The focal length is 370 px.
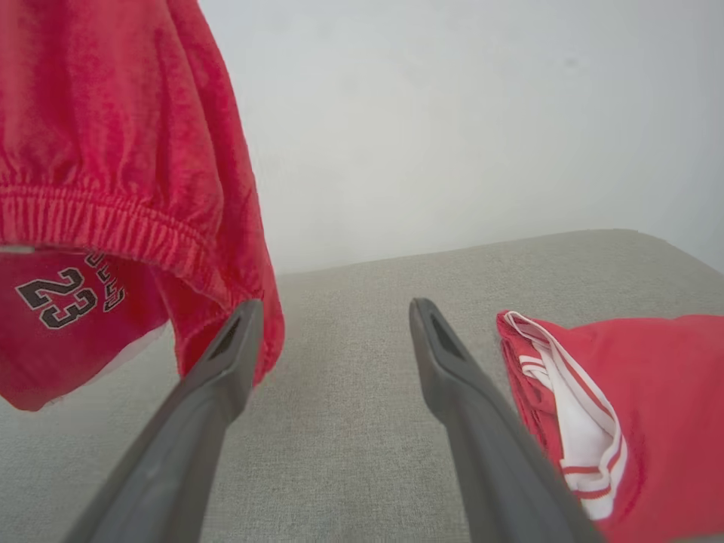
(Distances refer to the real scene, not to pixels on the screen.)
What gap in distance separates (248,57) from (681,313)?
602mm

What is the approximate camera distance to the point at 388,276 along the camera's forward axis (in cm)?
45.5

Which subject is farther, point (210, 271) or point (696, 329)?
point (696, 329)

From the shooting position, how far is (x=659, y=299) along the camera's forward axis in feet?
1.141

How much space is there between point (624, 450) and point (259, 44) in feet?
1.983

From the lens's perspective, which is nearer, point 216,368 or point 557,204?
point 216,368

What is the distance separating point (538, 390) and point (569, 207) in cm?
47.3

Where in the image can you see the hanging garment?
[84,159]

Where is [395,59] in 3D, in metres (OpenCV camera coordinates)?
(0.048, -0.304, 0.525)

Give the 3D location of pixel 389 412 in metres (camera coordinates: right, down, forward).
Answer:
(0.020, 0.104, 0.274)

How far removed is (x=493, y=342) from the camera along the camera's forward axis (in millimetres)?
320

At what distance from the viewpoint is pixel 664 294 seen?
1.161ft

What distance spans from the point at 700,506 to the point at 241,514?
25.3 cm

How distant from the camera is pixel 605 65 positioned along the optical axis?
1.726 feet

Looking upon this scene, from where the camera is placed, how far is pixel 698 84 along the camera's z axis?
53.5cm

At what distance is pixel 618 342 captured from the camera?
0.269 metres

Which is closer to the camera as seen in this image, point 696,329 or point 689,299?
point 696,329

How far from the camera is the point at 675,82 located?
534mm
